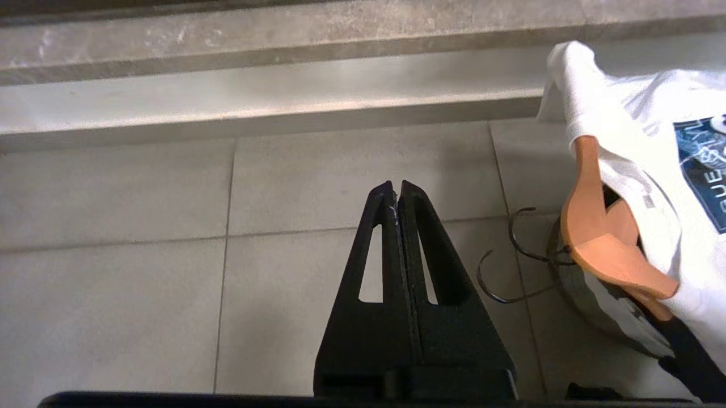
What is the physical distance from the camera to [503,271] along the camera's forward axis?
0.719 metres

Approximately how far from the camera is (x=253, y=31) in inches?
23.86

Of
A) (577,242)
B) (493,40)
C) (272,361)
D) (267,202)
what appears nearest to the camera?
(577,242)

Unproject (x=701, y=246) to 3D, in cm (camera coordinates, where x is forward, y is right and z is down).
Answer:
(35.8, 33.4, 4.0)

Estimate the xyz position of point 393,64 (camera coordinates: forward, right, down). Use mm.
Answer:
(679, 59, -259)

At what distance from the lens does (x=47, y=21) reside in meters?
0.625

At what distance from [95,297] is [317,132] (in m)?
0.564

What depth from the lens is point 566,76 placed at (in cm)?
42.3

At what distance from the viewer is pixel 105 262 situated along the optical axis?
759 mm

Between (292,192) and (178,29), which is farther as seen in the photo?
(292,192)

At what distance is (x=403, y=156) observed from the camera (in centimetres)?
81.1

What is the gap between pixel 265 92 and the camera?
73.2 centimetres

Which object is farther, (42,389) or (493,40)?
(42,389)

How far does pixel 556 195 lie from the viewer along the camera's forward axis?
2.501ft

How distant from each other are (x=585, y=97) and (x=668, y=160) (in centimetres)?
11.2

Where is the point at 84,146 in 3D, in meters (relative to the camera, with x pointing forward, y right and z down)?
(0.841, -0.629, -0.136)

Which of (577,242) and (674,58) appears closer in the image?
(577,242)

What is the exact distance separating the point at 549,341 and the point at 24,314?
1.011m

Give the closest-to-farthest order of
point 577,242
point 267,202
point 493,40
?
1. point 577,242
2. point 493,40
3. point 267,202

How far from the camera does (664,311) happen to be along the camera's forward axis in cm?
34.3

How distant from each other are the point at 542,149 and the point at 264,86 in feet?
1.948

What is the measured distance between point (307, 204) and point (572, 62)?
532 mm

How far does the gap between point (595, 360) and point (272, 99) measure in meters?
0.781
